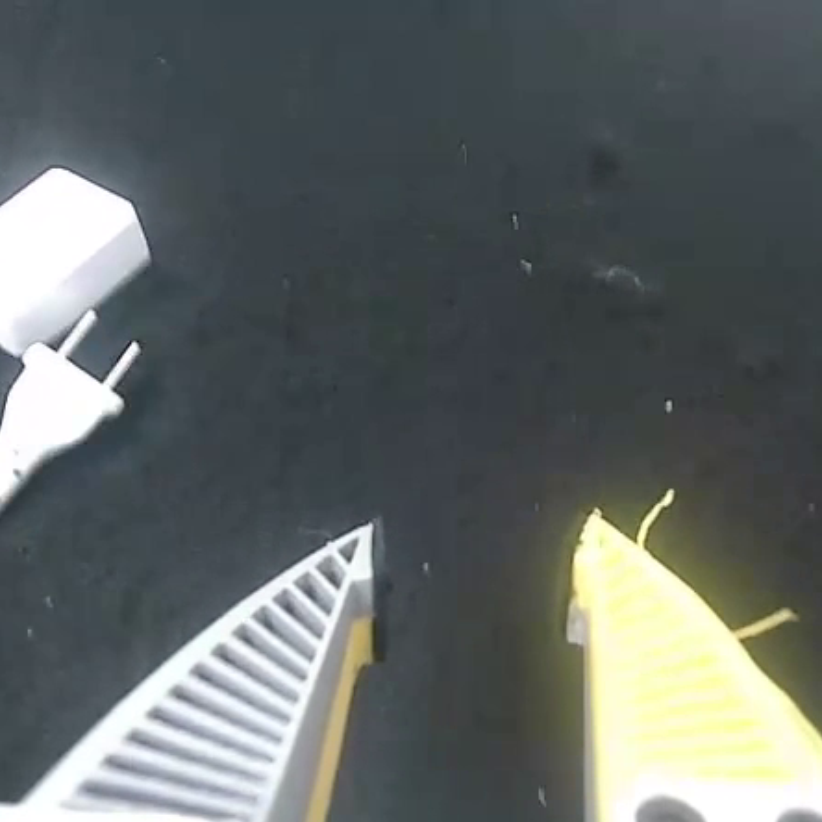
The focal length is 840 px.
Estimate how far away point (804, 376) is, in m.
0.245
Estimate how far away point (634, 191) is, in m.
0.290
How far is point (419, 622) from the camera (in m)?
0.189
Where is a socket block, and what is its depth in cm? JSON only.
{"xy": [41, 256], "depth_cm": 21.9}
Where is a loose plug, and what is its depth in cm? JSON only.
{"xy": [45, 417], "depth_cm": 19.7}
